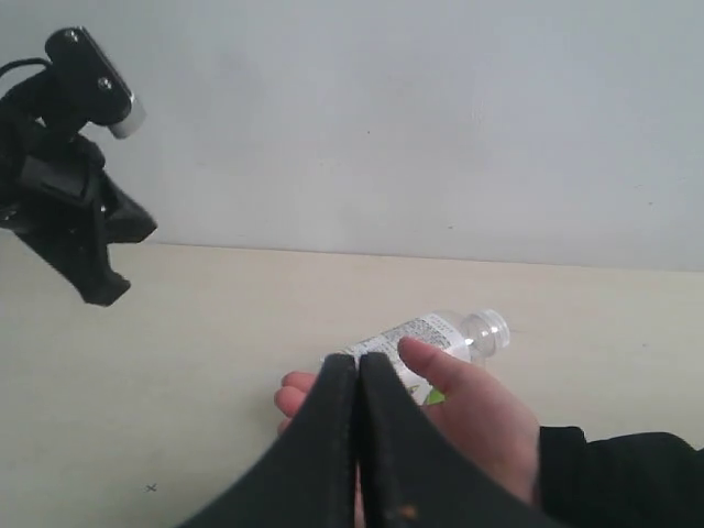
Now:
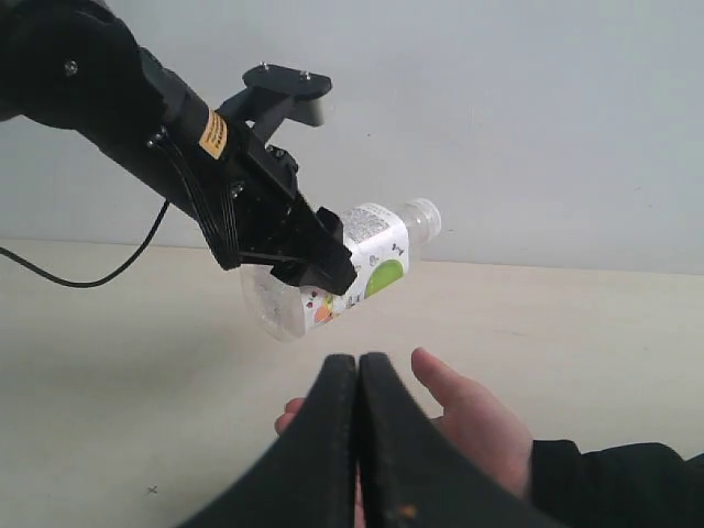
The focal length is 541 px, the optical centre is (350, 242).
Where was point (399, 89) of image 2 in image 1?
[401, 85]
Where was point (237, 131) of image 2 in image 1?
moved
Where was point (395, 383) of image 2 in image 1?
on the gripper
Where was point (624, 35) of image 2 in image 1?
[627, 31]
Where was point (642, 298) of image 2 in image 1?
[645, 296]
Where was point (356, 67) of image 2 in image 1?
[357, 63]
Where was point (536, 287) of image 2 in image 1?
[537, 285]
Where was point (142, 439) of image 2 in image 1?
[141, 437]
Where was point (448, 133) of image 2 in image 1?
[449, 130]
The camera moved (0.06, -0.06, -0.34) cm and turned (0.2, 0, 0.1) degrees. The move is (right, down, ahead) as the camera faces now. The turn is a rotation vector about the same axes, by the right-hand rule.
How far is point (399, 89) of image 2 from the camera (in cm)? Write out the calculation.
In image 1: (401, 85)
Lens distortion: small
Without the rotation = (401, 85) rotated by (-0.2, 0, -0.1) degrees = (401, 87)
Disparity in x = 401 - 399 = 2 px, too small to triangulate
Depth ≈ 60.2 cm
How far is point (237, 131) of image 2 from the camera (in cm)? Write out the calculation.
In image 1: it moved, so can't triangulate
Depth ≈ 29.6 cm
